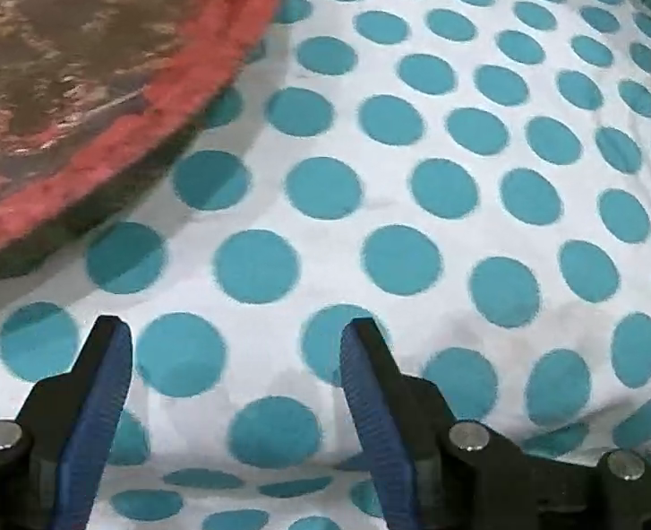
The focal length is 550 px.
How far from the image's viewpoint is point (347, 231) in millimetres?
167

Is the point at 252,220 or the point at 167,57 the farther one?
the point at 167,57

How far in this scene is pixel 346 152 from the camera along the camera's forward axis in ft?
0.600

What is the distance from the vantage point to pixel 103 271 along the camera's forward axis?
5.92 inches

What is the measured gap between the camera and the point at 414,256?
6.53 inches

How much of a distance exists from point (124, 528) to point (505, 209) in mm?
169

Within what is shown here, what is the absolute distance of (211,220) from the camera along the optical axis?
163mm

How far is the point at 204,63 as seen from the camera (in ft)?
0.469

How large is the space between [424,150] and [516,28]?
0.100 metres

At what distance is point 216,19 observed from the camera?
0.210 meters

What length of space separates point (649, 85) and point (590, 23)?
0.047m

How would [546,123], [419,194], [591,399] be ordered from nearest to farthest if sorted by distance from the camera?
[591,399], [419,194], [546,123]

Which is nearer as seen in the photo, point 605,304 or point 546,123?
point 605,304

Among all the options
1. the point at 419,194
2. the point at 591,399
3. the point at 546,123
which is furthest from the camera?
the point at 546,123

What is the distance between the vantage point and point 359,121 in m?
0.190

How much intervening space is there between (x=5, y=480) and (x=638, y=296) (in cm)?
18.4

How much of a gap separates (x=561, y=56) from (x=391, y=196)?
12.5cm

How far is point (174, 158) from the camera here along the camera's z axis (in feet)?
0.568

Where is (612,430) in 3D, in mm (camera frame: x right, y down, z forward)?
(99, 59, 164)

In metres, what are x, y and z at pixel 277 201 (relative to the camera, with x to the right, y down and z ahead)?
(-0.015, -0.020, 0.170)

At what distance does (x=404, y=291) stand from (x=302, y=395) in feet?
0.141

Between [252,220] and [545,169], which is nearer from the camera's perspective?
[252,220]

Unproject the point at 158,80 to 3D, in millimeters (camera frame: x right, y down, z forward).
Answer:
(-61, -68, 189)
